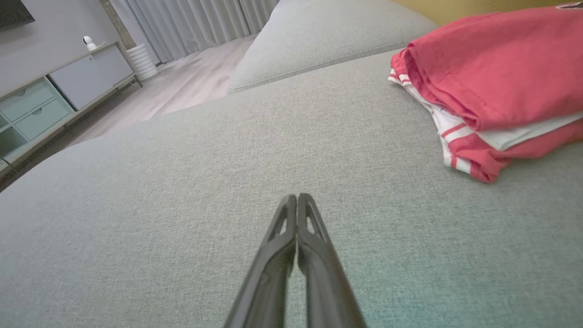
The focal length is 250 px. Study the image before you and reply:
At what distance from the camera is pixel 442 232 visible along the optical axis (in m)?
0.148

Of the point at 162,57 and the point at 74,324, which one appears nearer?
the point at 74,324

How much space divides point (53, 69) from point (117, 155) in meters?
2.373

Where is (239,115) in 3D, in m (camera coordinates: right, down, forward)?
(-0.068, -0.064, 0.339)

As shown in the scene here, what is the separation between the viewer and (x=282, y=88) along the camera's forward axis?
383 millimetres

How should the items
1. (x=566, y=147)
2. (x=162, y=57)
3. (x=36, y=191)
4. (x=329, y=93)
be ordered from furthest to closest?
(x=162, y=57) > (x=36, y=191) > (x=329, y=93) > (x=566, y=147)

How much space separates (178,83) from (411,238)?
2.705 metres

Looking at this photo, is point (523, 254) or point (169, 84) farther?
point (169, 84)

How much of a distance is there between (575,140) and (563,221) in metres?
0.072

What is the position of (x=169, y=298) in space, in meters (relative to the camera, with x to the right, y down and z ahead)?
(-0.085, 0.094, 0.169)

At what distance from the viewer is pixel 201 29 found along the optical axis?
11.730 feet

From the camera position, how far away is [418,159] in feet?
0.630

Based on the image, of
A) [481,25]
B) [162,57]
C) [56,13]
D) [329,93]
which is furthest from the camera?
[162,57]

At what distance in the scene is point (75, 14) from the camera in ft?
8.459

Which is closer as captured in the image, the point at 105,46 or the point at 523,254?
the point at 523,254

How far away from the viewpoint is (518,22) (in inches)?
7.54

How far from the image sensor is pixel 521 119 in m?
0.156

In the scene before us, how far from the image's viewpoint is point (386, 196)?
0.176 m

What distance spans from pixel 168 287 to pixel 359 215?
0.145 m

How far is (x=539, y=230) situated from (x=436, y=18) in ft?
2.242

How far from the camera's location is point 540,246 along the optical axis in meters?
0.127

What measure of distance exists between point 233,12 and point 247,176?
150.79 inches

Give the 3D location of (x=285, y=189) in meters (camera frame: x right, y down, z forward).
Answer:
(-0.005, 0.021, 0.206)
